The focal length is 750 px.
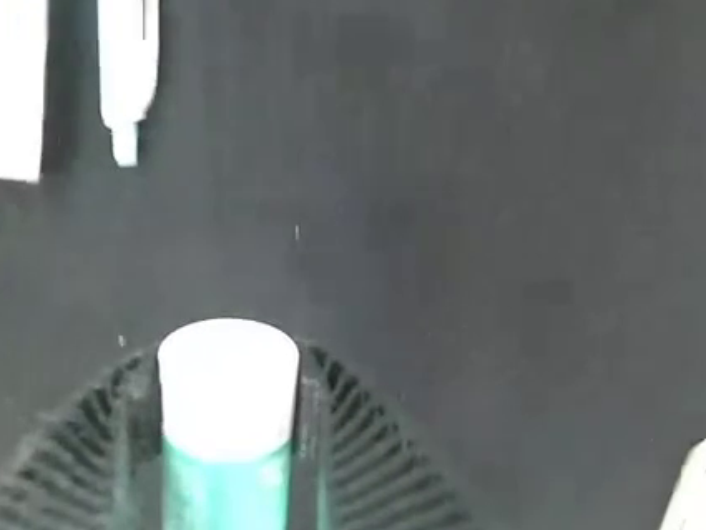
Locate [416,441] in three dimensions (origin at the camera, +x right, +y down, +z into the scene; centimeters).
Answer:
(0.9, 2.4, 10.4)

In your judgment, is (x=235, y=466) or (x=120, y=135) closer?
(x=235, y=466)

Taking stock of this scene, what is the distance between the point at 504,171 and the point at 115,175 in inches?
4.49

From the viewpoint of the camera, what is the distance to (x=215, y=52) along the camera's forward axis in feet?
0.670

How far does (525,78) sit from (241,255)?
0.324ft

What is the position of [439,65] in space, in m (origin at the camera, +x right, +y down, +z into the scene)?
(0.025, -0.058, 0.222)

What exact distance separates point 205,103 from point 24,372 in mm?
90

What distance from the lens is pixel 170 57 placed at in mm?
201

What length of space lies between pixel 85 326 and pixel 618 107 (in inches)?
6.73

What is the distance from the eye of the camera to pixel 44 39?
0.586 feet

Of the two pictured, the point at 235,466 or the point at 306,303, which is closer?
the point at 235,466

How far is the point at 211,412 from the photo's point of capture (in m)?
0.115

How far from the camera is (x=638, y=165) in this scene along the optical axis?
243mm

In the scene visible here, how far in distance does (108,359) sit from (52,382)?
0.017 m

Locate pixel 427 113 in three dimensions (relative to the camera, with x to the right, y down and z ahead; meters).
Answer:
(0.022, -0.044, 0.223)

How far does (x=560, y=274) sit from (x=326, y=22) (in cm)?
10.5

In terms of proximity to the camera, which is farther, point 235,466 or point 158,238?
point 158,238

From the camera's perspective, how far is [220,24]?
0.204 meters

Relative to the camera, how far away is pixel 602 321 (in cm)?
24.7

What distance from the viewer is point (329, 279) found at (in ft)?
0.727

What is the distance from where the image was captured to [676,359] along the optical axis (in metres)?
0.256
